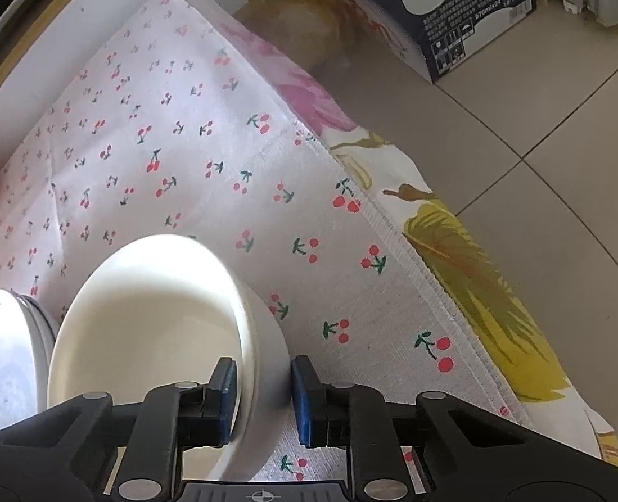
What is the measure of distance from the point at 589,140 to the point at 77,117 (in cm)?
55.8

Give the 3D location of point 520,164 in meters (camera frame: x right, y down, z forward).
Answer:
(0.252, -0.102, 0.445)

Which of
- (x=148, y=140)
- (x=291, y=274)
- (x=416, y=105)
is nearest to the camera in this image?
(x=291, y=274)

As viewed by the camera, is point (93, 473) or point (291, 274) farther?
point (291, 274)

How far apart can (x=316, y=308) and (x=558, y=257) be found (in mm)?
354

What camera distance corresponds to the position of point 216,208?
0.685 feet

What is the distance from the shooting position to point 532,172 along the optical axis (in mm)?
435

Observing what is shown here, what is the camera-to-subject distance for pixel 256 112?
0.720 feet

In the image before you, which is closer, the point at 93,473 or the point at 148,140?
the point at 93,473

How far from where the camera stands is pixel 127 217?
0.805ft

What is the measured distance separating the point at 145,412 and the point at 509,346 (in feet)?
0.40

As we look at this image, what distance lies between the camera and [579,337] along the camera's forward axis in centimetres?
36.4

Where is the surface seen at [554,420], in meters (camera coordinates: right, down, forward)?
(0.085, 0.056, 0.117)

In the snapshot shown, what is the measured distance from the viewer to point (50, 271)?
0.27 meters

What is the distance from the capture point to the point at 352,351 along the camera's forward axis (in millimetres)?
157

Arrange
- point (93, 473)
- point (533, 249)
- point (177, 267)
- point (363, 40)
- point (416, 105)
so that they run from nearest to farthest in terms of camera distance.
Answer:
point (93, 473)
point (177, 267)
point (533, 249)
point (416, 105)
point (363, 40)

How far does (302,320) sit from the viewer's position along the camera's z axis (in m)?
0.17

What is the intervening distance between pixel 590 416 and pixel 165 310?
172 millimetres

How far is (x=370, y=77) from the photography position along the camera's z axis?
57.4 cm

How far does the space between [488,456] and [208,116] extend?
228 mm

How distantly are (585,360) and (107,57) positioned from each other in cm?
56.8

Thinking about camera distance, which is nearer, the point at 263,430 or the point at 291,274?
the point at 263,430

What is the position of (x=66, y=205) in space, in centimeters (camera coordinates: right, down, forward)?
(-18.7, -3.7, 28.6)
